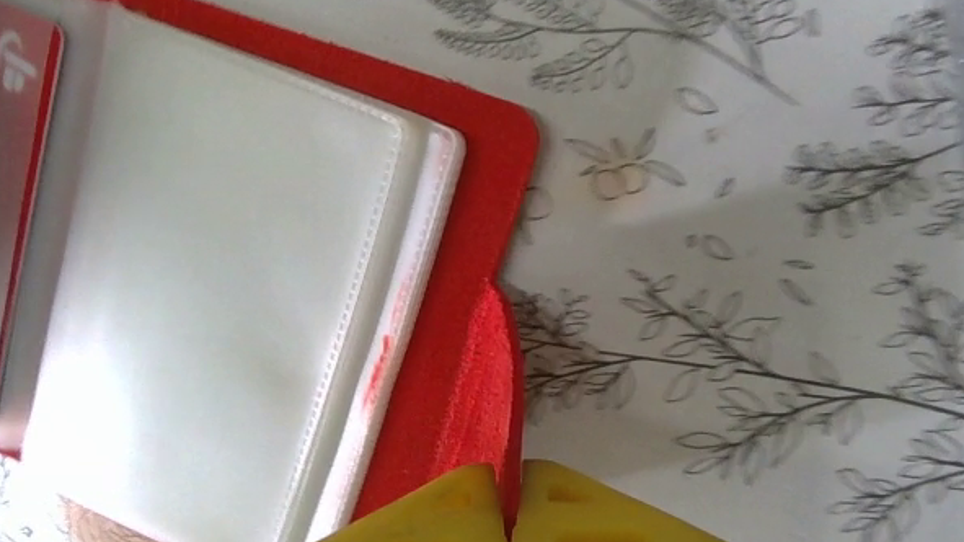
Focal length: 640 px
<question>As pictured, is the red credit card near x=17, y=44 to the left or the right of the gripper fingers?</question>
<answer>left</answer>
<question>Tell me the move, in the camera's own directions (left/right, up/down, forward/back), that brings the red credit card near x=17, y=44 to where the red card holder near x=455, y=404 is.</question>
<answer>right 8.4 cm / down 6.7 cm / back 0.5 cm</answer>
